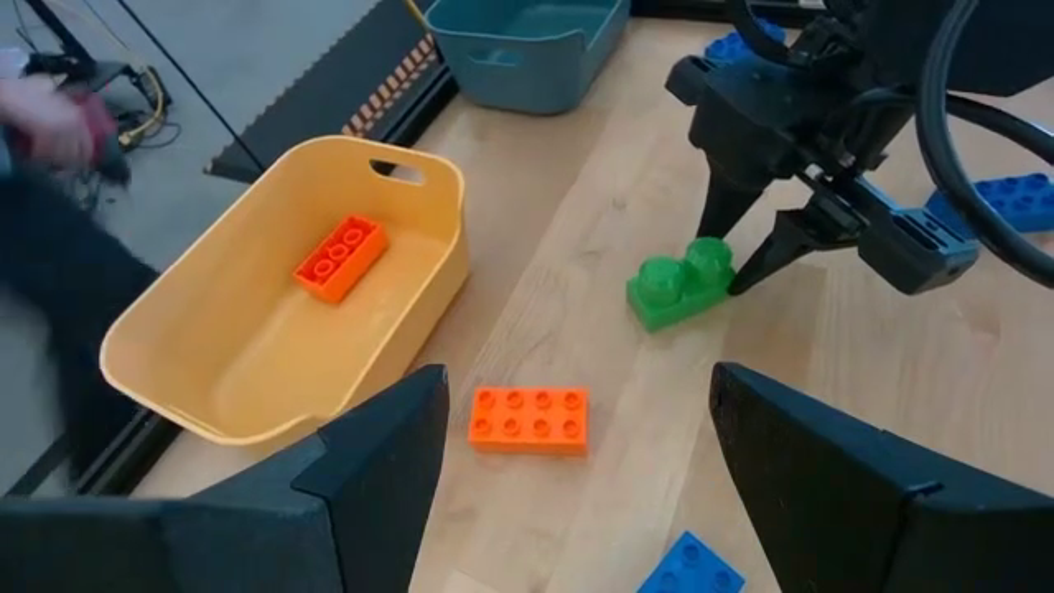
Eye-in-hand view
[request] If the blue studded plastic brick at (x=689, y=567) and the orange-red block at (x=529, y=419) were packed into a tray keeping their left-to-right order from the photo, which end would the orange-red block at (x=529, y=419) go in, right or left?
[reply] left
[request] Spin the picture half a turn in its own plane. Which side of the blue studded plastic brick at (x=689, y=567) is the orange-red block at (x=529, y=419) on then, right or left?
[reply] right
